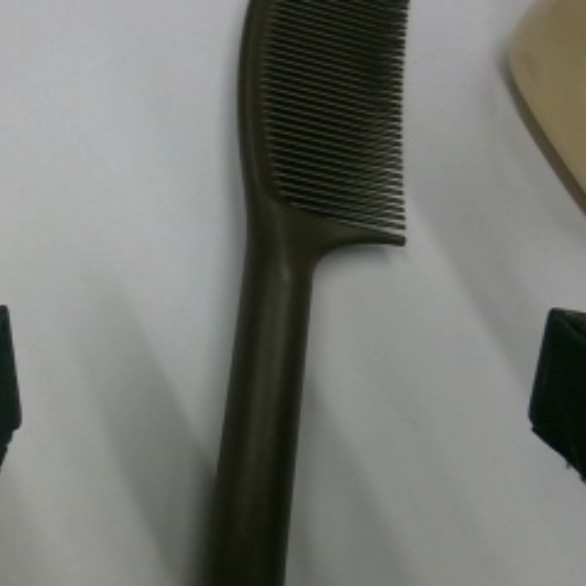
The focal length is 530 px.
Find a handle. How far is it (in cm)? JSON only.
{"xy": [262, 404], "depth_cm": 12.7}
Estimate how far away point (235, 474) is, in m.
0.124
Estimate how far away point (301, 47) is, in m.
0.158
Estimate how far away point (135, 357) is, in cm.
14.0
